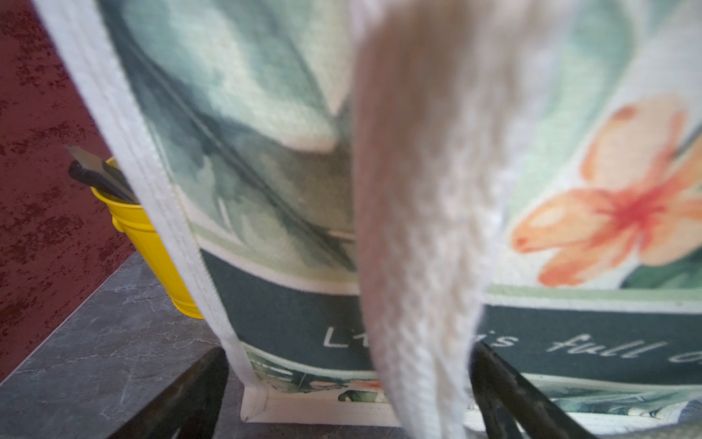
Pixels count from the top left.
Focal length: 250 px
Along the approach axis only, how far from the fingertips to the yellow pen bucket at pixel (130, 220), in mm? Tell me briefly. Roughly 68 millimeters.
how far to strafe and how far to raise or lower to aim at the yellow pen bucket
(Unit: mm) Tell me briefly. You'd go 130 millimeters left and 20 millimeters up.
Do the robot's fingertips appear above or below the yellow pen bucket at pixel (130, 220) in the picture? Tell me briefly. The robot's fingertips appear below the yellow pen bucket at pixel (130, 220) in the picture.
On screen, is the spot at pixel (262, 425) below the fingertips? Yes.
